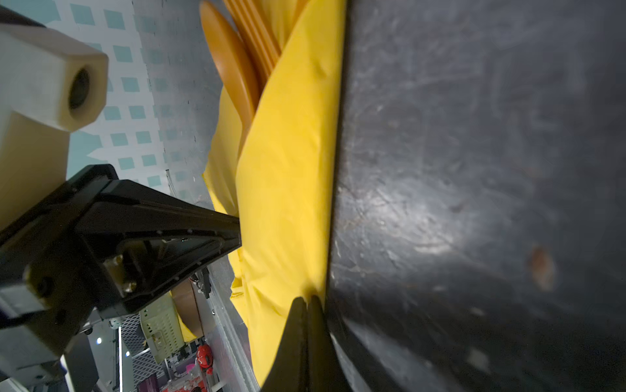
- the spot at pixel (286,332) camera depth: 0.07 meters
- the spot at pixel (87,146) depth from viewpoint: 0.52 meters
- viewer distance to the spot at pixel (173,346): 0.71 meters
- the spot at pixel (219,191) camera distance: 0.18 meters
